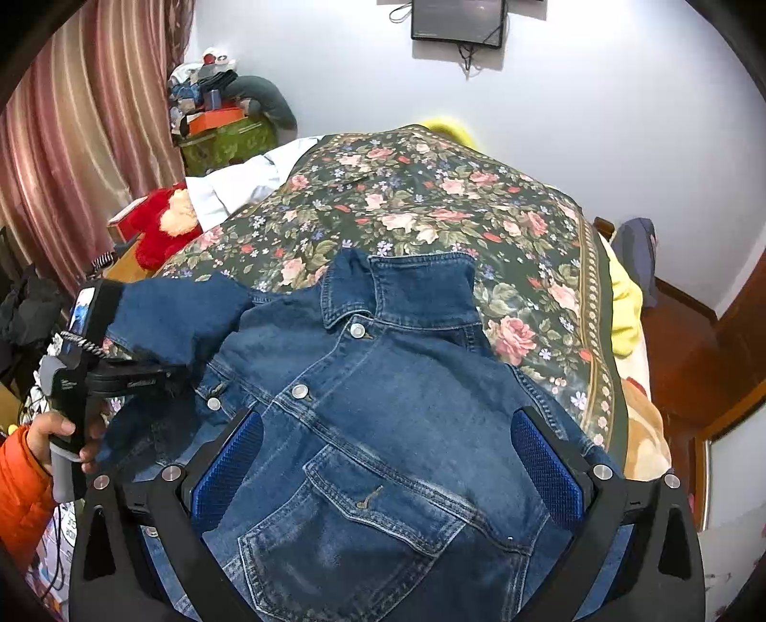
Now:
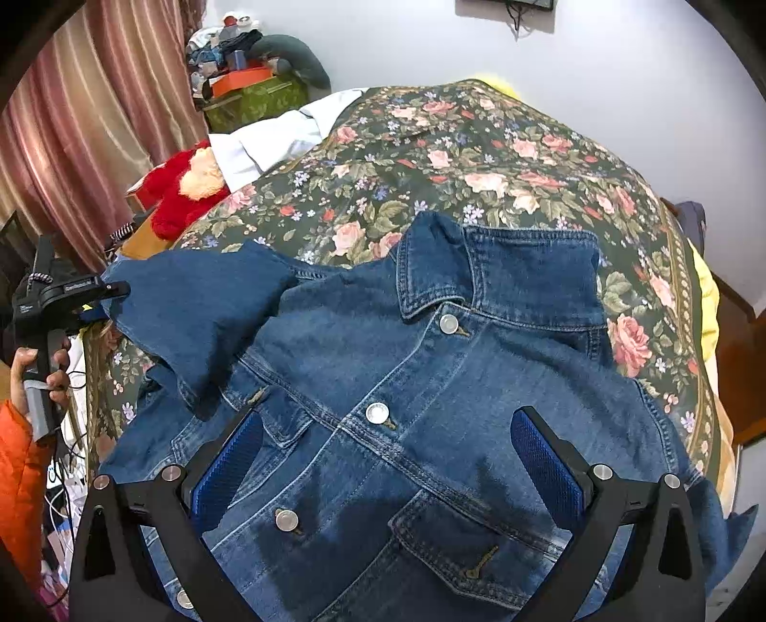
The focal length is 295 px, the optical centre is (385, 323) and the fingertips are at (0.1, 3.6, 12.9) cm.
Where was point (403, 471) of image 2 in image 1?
[315, 431]
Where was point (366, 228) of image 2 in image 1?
[306, 263]
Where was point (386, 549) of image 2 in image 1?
[301, 489]
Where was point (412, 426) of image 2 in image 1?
[323, 399]
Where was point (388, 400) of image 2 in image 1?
[308, 382]
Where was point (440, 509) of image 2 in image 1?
[340, 458]
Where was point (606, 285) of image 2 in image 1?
[493, 294]
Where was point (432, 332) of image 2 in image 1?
[345, 337]
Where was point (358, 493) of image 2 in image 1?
[283, 447]
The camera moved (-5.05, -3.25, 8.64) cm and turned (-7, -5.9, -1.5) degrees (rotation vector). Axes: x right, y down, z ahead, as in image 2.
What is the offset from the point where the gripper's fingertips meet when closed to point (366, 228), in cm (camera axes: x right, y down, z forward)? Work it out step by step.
In image 1: (306, 263)
Lens distortion: too large to triangulate
Estimated depth ≈ 34.0 cm
Right of the camera ≈ -2.3 cm
Down from the camera ≈ -11.3 cm
From the fingertips = (right, down, depth) - fingertips = (-2.3, -11.3, 34.0) - (0.1, 3.6, 12.9) = (-2.4, -14.9, 21.1) cm
Is that point where the fingertips would close? no
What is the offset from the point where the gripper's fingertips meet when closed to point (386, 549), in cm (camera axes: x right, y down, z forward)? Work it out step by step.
In image 1: (301, 489)
Lens distortion: too large to triangulate
Estimated depth ≈ 14.3 cm
Right of the camera ≈ 0.0 cm
Down from the camera ≈ 14.1 cm
From the fingertips = (right, down, depth) - fingertips = (0.0, 14.1, 14.3) - (0.1, 3.6, 12.9) = (-0.1, 10.5, 1.4) cm
Is that point where the fingertips would close? no
